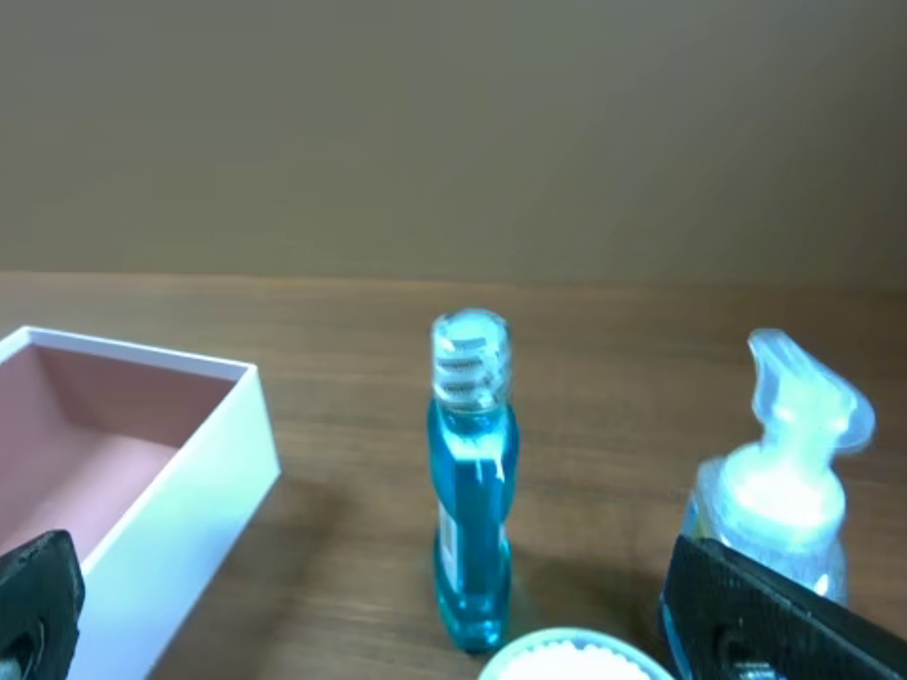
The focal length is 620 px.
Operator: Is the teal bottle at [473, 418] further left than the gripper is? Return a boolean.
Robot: false
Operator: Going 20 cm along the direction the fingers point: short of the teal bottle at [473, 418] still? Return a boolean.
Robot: false
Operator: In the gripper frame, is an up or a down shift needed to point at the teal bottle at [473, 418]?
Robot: down
